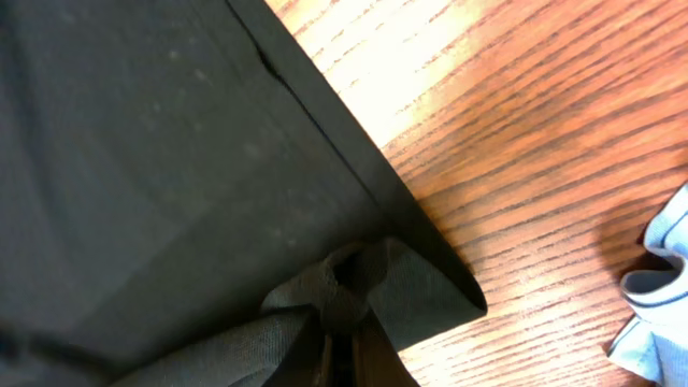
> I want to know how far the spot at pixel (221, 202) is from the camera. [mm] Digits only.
180
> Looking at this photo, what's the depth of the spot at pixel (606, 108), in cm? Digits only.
12.8
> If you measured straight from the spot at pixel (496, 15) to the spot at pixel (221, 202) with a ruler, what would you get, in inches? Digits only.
5.8
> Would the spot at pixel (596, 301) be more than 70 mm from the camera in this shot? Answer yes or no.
Yes.
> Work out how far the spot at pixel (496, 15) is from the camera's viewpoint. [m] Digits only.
0.128
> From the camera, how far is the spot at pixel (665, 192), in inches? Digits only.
5.1
